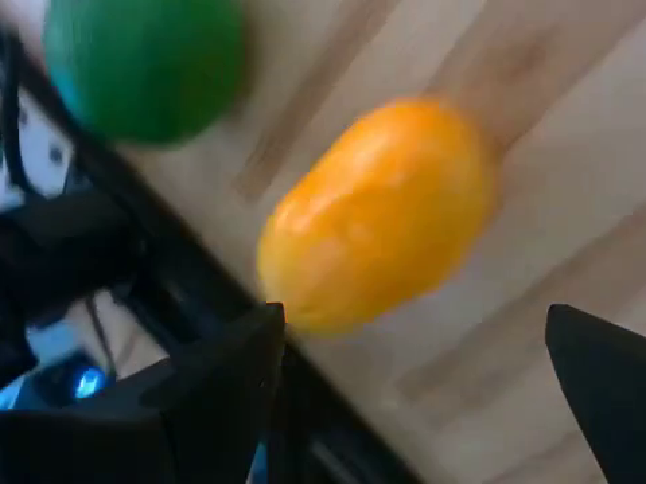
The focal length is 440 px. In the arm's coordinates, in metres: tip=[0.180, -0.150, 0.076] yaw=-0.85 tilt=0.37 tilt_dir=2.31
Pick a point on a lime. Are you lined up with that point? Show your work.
Lime: at (146, 61)
Going straight down, the gripper lands at: (479, 217)
Offset right in the image ≈ -0.147 m
Offset up in the image ≈ 0.066 m
Image right, in the arm's axes = (cos(yaw), sin(yaw)) = (cos(-0.85), sin(-0.85)) = (0.660, -0.751)
Image up, in the arm's axes = (-sin(yaw), cos(yaw)) = (0.751, 0.660)
Move = offset right × image right + offset up × image up = -0.147 × (0.660, -0.751) + 0.066 × (0.751, 0.660) = (-0.047, 0.154) m
New position = tip + move = (0.180, -0.150) + (-0.047, 0.154) = (0.133, 0.004) m
Distance to move = √((-0.047)² + 0.154²) = 0.161 m
Lined up (within 0.02 m)? 0.161 ≥ 0.02, so no
